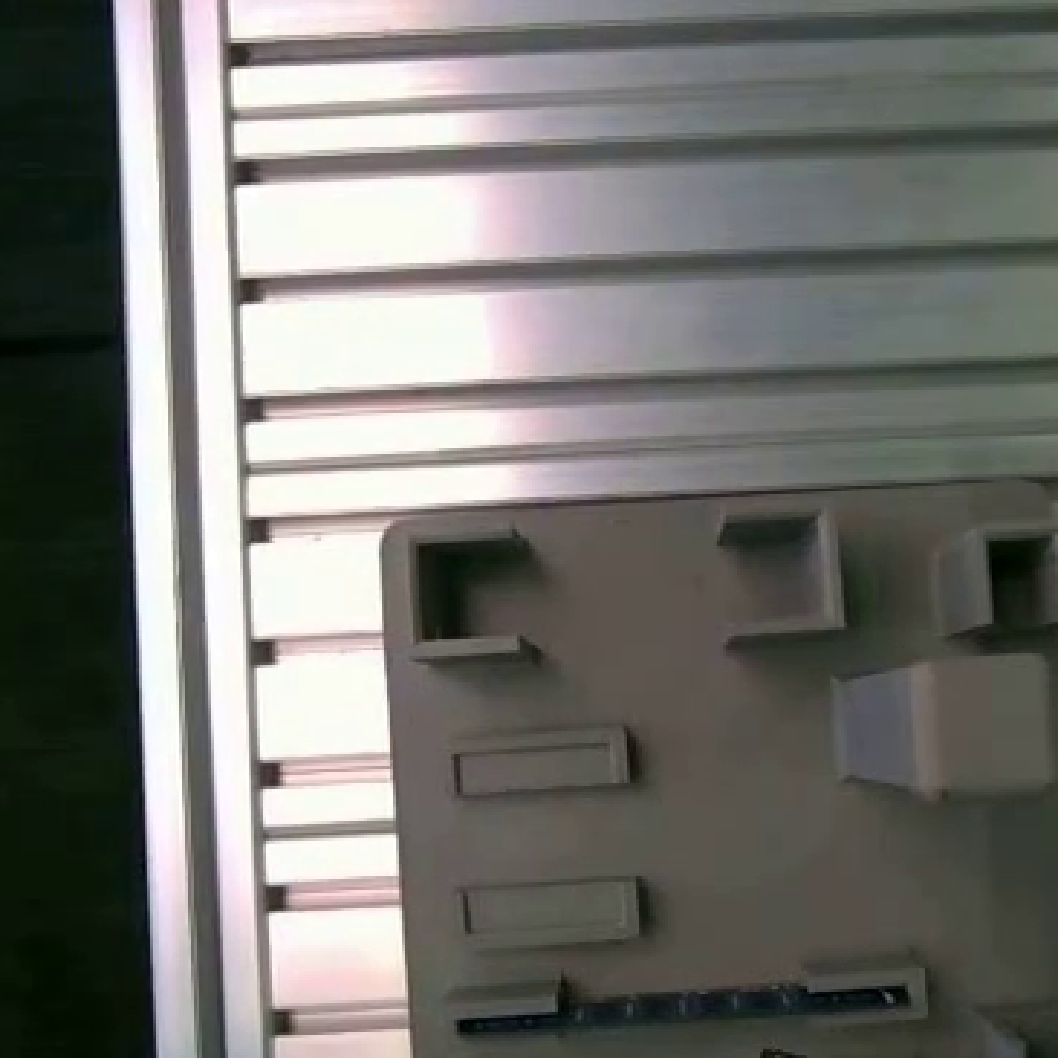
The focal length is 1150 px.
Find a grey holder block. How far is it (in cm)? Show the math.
Position in the image: (940, 727)
Endpoints: (942, 661), (949, 797)
Apparent size = sqrt((949 - 942)^2 + (797 - 661)^2) = 136 px
Actual size ≈ 2.7 cm
Distance = focal length * actual size / apparent size = 1150 * 2.7 / 136 = 22.8 cm
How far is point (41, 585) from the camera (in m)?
1.173
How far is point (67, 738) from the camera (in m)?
1.167
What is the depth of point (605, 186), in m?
0.379
